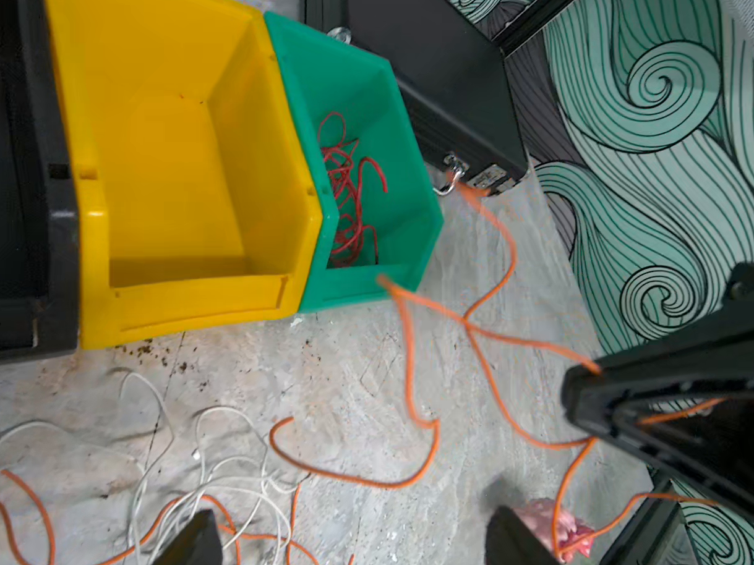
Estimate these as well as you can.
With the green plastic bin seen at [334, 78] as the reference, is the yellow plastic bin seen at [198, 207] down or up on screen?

down

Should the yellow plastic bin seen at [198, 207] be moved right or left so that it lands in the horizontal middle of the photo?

right

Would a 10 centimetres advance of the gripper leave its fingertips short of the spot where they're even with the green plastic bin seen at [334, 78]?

yes

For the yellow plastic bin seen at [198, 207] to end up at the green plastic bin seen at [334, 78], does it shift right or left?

right

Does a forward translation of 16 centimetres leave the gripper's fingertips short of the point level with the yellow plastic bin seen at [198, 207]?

yes

